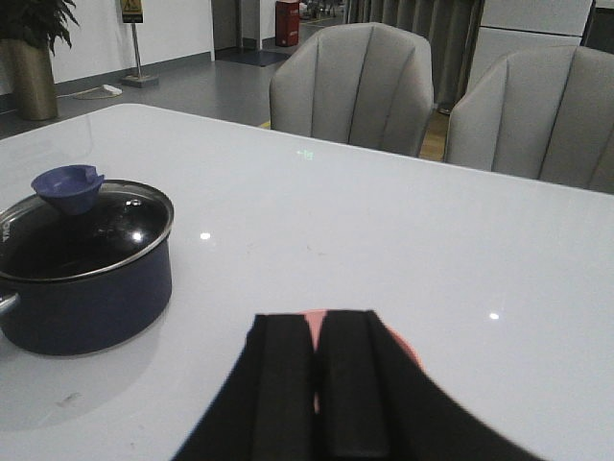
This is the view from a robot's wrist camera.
The photo places the surface at column 454, row 380 at a depth of 0.410 meters.
The camera is separated from the surface at column 162, row 395 by 0.385 meters.
The surface at column 461, row 336 appears at a camera distance of 0.458 meters.
The range from the camera to the surface at column 396, row 33 is 1.245 meters.
Going straight from the surface at column 454, row 380 to the surface at column 396, row 33 covers 1.052 meters.
The photo places the surface at column 138, row 114 at a depth of 1.027 meters.
